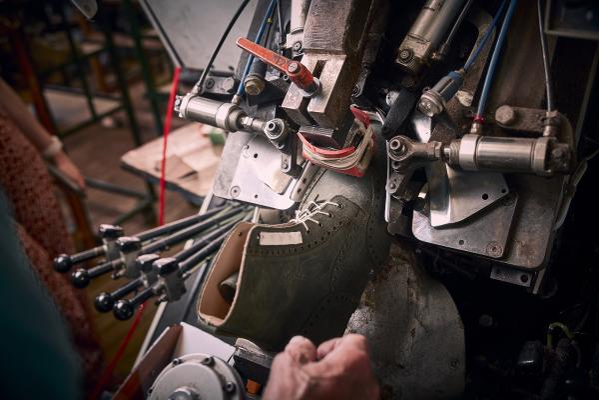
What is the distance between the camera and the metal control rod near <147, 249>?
1.129 m
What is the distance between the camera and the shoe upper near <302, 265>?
0.942 m
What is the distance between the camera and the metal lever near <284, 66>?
0.926 m
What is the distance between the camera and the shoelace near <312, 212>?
1.007 m
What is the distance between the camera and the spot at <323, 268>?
0.963 m
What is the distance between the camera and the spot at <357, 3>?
0.948 m
